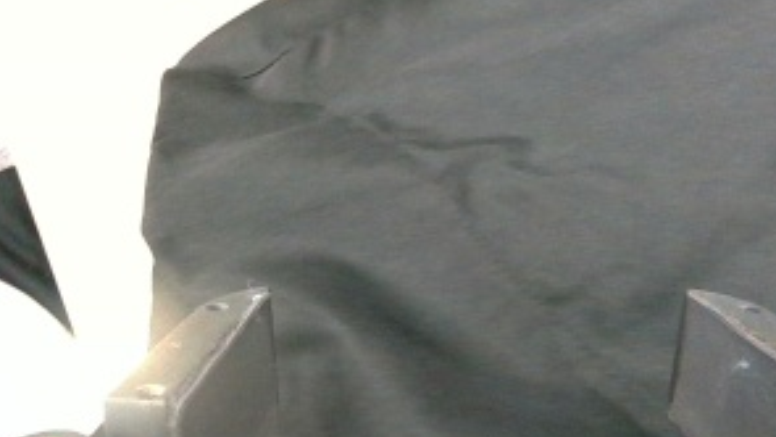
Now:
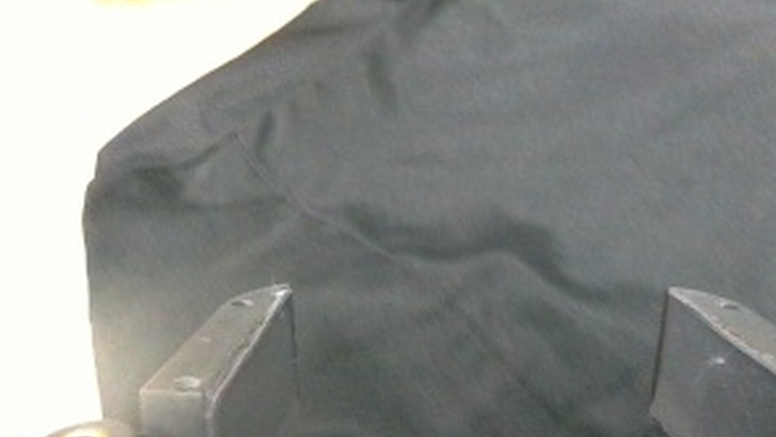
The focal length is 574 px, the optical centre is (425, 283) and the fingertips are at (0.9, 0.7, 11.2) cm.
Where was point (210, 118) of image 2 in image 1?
[268, 38]
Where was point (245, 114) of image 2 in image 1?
[299, 34]
